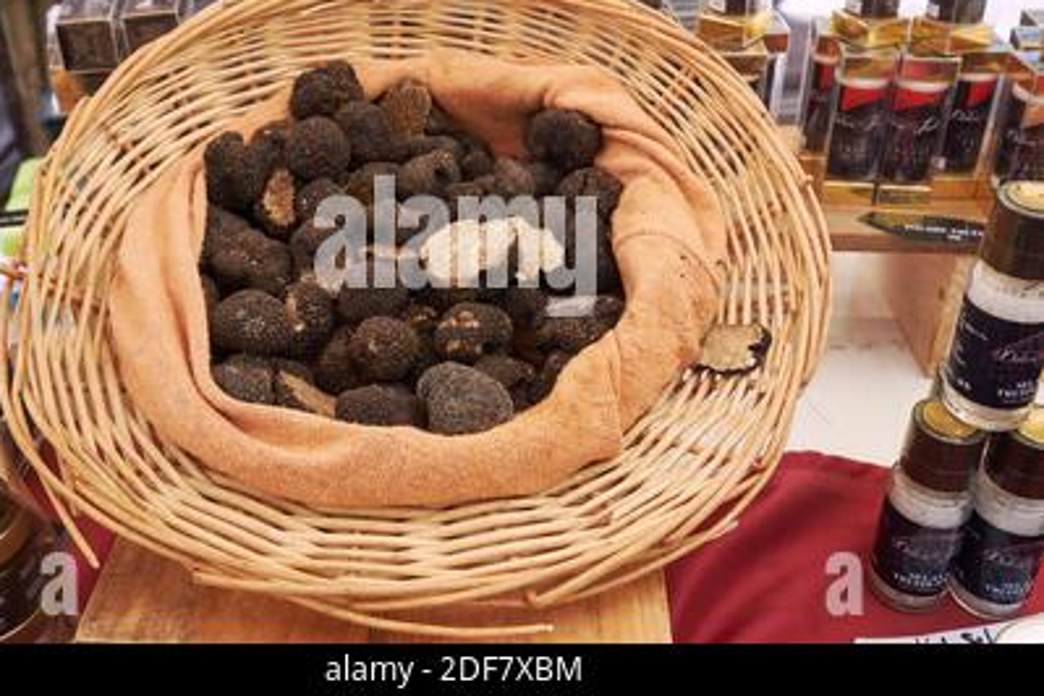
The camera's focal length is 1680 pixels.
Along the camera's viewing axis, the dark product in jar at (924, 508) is 90.1 cm out.
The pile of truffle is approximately 23.7 cm in width.
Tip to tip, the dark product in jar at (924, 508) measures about 10.8 cm.
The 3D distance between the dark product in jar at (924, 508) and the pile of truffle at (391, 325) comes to 30.3 cm.
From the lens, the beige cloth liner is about 82.9 cm away.
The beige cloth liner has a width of 32.4 cm.
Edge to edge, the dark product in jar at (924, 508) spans 4.4 cm.
